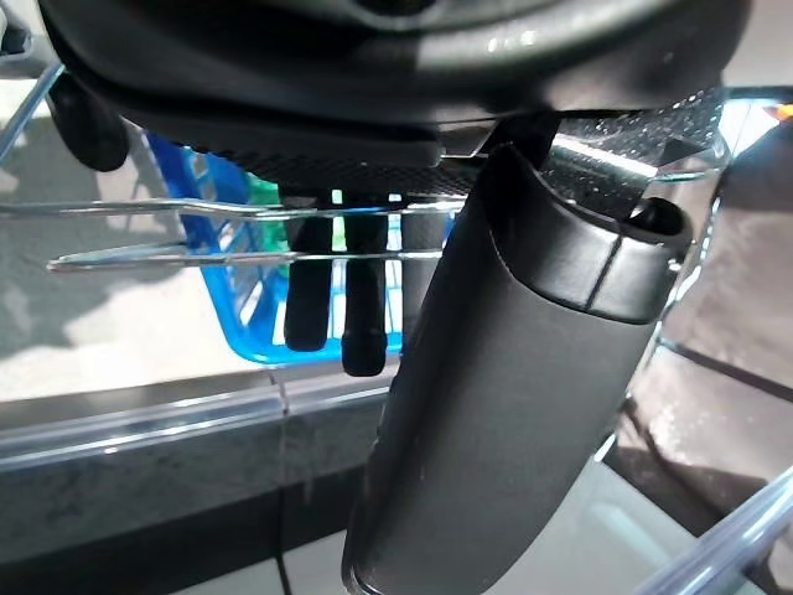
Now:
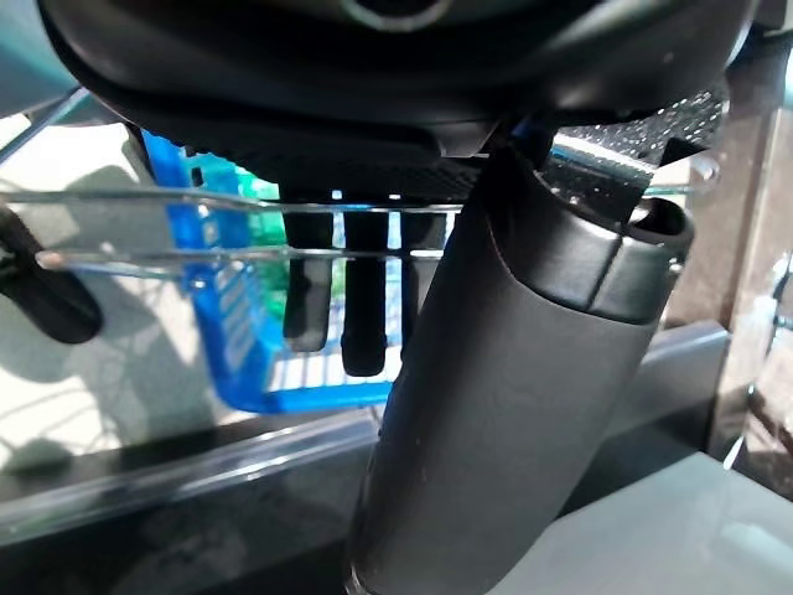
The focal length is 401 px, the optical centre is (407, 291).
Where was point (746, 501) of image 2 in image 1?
[607, 489]
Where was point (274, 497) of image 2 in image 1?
[173, 465]
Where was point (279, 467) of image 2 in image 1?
[180, 439]
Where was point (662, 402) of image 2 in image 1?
hidden
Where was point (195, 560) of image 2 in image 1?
[87, 519]
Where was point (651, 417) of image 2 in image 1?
hidden
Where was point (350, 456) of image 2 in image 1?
[252, 433]
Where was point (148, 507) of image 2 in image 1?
[40, 468]
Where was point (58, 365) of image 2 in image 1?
out of view
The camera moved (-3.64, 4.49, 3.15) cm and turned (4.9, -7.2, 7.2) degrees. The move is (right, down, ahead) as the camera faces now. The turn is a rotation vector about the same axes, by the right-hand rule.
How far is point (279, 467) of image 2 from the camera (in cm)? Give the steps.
Match in image 1: (180, 439)
Lens distortion: small
With the camera's turn undone = (180, 439) rotated by (-4.9, 7.2, -7.2) degrees = (257, 493)
Shift in y = 493 − 467 = 26 px
Pixels from centre = 493 − 291 = 202 px
Depth = (focal length × move down − pixels from centre × move ahead) ÷ shift = (401 × 4.49 − 202 × 3.15) ÷ 26 = (1800.49 − 636.3) ÷ 26 = 1164.19 ÷ 26 = 44.8 cm
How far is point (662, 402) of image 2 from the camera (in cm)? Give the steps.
Match in image 1: hidden, so can't triangulate
Depth ≈ 67.8 cm
